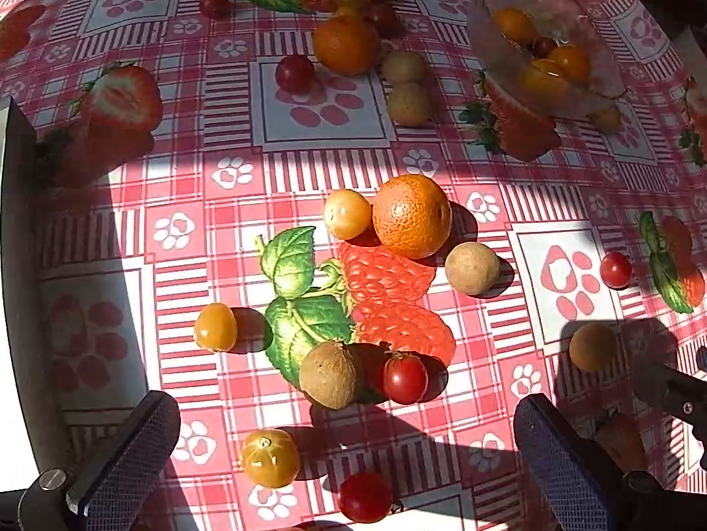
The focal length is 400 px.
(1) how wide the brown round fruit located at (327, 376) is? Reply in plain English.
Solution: About 1.0 inches, judging by the image.
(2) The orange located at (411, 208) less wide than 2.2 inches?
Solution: Yep.
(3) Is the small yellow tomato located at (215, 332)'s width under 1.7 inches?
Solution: Yep.
